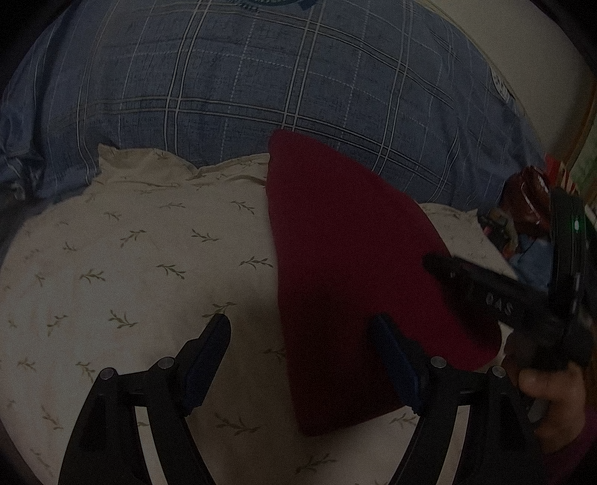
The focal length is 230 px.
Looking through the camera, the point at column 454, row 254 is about 28.7 cm away.
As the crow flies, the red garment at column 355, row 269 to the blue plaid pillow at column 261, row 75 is 25.7 cm.
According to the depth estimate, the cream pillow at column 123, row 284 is 13.4 cm from the camera.
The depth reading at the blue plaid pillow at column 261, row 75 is 21.9 cm.
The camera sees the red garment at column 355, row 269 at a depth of 14.8 cm.
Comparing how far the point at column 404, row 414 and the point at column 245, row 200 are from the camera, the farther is the point at column 245, row 200.
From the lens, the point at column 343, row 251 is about 15.5 cm away.
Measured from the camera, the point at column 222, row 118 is 23.4 cm away.
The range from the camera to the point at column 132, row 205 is 18.5 cm.
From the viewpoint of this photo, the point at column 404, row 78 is 25.7 cm away.
